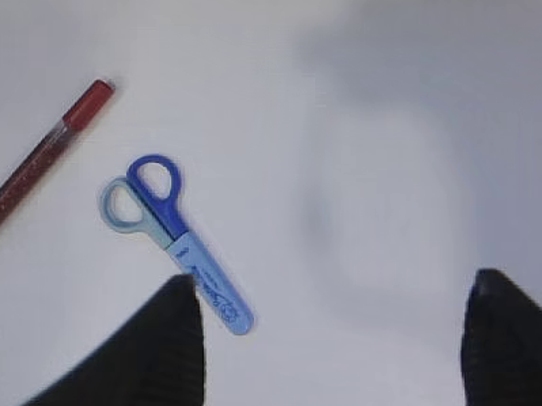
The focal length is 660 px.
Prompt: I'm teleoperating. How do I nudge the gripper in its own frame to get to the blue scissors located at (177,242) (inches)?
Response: 3.4 left / 5.5 down / 9.5 forward

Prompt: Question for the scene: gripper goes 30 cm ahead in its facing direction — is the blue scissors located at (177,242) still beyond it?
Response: nope

